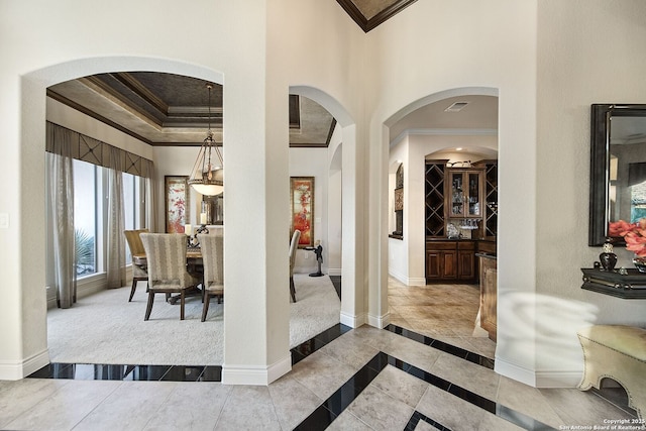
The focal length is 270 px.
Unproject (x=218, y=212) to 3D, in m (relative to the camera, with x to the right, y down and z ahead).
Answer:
(-2.35, -0.07, 6.16)

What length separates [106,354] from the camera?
2475mm

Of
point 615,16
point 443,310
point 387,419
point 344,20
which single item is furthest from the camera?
point 443,310

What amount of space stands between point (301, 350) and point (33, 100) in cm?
309

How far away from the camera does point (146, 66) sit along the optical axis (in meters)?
2.19

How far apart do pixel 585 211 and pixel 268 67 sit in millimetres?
2637

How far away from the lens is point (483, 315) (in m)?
2.88

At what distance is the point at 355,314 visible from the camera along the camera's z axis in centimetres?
311

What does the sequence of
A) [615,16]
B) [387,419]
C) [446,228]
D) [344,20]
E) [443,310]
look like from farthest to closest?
[446,228]
[443,310]
[344,20]
[615,16]
[387,419]

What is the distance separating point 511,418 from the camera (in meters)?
1.70

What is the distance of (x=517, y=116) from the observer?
2.12m

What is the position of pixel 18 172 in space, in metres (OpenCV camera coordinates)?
(-2.37, -0.34, 2.14)

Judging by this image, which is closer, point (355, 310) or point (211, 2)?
point (211, 2)

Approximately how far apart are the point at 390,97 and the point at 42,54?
119 inches

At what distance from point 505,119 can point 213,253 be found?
3.10m

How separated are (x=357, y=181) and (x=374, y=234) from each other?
2.11 ft

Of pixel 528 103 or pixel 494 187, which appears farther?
pixel 494 187

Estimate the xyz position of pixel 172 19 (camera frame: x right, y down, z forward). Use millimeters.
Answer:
(-1153, -1496, 2096)

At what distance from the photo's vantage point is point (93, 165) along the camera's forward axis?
4.73m

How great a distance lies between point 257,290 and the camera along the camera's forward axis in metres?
2.09

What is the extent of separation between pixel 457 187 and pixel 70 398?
5.89 meters

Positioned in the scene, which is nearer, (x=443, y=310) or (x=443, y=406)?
(x=443, y=406)

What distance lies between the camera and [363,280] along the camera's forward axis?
3201 millimetres
